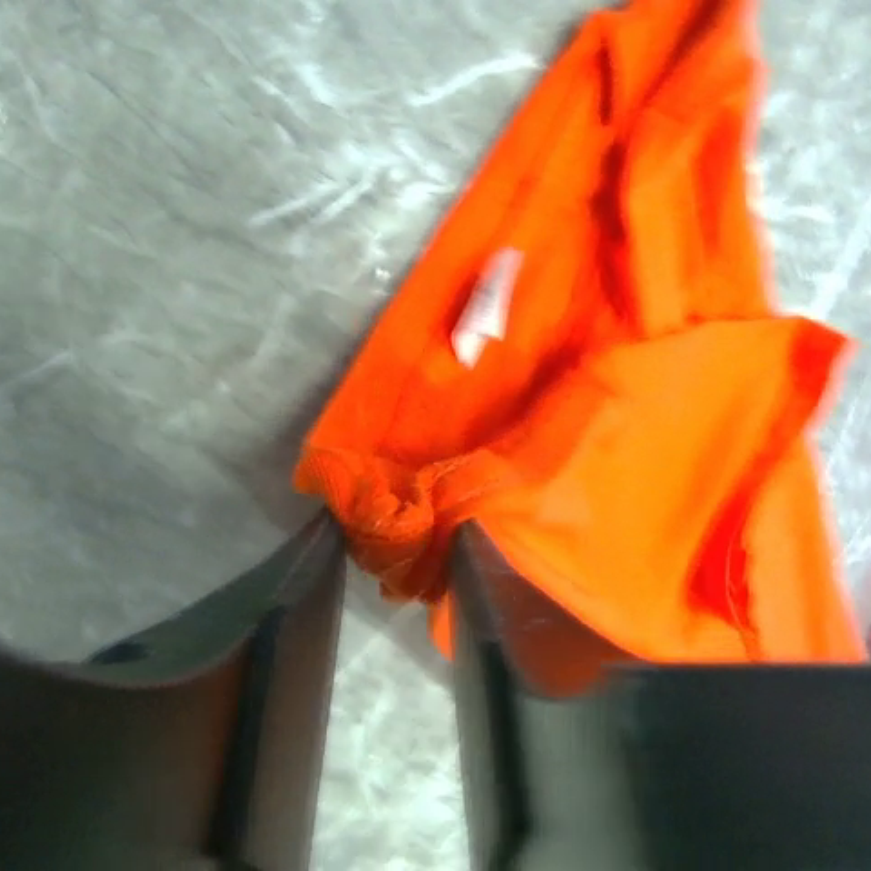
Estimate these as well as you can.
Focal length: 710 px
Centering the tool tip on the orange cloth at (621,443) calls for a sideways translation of 7.6 centimetres right.
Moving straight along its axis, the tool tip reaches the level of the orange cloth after 8.1 centimetres.
